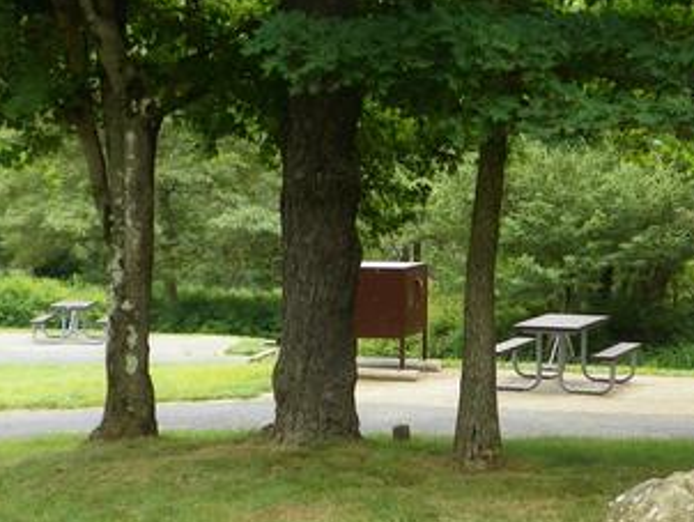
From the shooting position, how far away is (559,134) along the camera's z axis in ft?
28.3

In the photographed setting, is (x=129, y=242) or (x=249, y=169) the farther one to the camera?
(x=249, y=169)

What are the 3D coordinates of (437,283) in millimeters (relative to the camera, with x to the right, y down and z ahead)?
(1964, 497, 31301)

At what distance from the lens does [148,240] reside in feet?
42.4

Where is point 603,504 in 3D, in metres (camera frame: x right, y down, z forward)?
(1.68, 1.59, 9.46)

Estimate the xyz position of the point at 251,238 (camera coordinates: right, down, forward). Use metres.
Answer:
(-2.43, -0.59, 36.92)

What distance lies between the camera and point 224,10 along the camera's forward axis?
13.6 meters

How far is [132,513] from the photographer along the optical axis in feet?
32.5

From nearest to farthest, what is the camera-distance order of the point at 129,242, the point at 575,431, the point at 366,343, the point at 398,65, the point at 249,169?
1. the point at 398,65
2. the point at 129,242
3. the point at 575,431
4. the point at 366,343
5. the point at 249,169

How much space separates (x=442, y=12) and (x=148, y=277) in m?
5.19

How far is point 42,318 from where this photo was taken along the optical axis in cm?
3505

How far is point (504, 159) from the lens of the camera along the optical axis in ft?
35.8

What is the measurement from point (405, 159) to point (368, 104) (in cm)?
113

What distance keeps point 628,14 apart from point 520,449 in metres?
4.45

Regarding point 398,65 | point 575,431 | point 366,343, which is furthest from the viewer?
point 366,343

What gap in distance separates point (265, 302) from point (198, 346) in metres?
7.81

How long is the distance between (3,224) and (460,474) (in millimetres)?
34426

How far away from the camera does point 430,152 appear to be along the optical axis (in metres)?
13.8

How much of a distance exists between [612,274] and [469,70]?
2115 centimetres

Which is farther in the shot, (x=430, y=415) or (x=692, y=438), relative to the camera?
(x=430, y=415)

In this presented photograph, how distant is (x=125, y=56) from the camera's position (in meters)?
12.7

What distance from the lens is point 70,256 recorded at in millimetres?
45306

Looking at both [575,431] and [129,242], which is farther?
[575,431]
